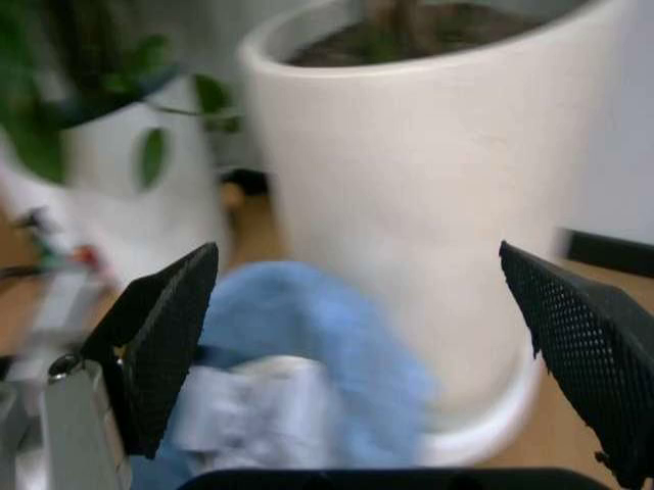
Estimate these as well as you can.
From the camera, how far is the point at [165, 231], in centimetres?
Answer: 83.1
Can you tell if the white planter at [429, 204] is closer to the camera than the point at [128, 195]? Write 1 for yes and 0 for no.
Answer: 1
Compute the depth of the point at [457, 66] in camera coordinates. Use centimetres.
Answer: 24.8
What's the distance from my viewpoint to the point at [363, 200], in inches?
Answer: 12.9
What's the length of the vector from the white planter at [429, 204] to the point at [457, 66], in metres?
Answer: 0.092
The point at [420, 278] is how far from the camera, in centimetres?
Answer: 34.6
